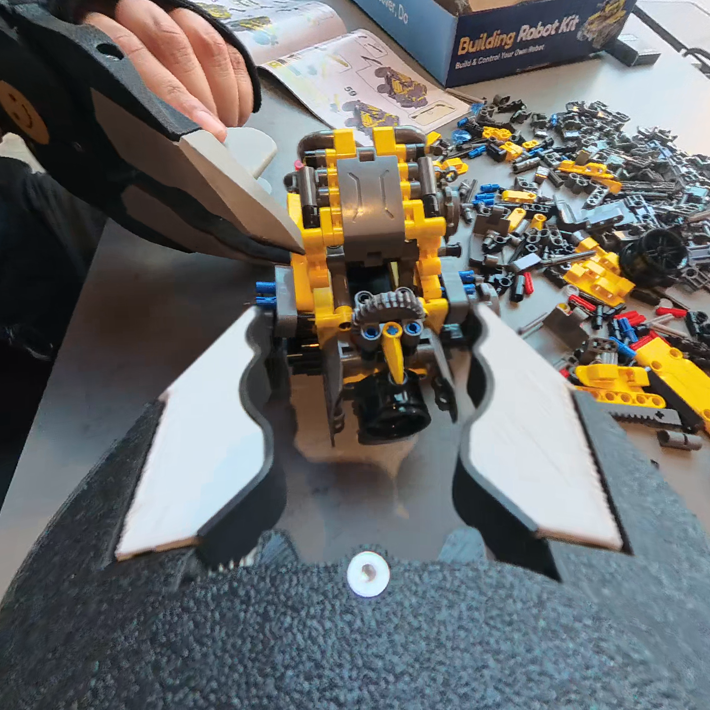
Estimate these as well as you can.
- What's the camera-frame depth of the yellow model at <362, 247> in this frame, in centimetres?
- About 13.7 centimetres from the camera.
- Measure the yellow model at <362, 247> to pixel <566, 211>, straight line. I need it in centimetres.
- Looks like 19.4 centimetres.
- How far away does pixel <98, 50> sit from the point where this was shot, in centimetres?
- Pixel <98, 50> sits about 13.7 centimetres away.
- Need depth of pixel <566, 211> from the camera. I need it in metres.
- It's 0.247 metres away.
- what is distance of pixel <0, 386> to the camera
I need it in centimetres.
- It's roughly 24.7 centimetres from the lens.
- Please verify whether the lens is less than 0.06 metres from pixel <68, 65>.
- No.
